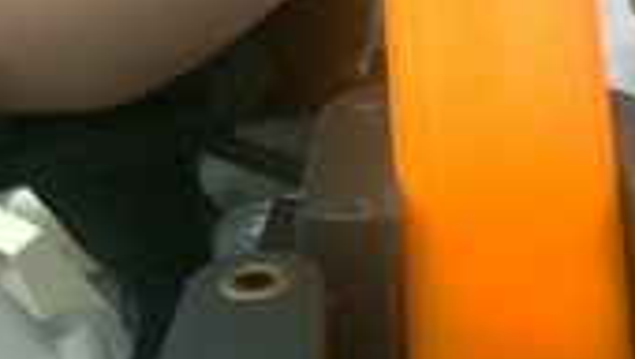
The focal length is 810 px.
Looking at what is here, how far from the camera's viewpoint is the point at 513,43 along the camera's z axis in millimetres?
79

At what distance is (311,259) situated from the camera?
0.260 feet

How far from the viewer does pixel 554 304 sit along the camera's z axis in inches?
3.11

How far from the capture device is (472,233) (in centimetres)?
8.0

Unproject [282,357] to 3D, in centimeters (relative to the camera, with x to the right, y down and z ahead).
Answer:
(-0.2, 1.4, 6.3)

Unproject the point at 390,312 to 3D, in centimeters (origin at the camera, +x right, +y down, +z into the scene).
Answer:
(0.7, 1.3, 7.9)

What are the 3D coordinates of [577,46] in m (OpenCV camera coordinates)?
(0.026, -0.013, 0.079)

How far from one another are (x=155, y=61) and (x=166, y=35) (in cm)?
2.1

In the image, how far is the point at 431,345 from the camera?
8.2cm

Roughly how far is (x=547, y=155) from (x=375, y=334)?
24 mm

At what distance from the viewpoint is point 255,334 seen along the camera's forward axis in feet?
0.216

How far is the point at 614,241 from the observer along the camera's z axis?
8.0cm

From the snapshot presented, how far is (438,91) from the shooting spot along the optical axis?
0.081 m

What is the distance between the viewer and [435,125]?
81mm
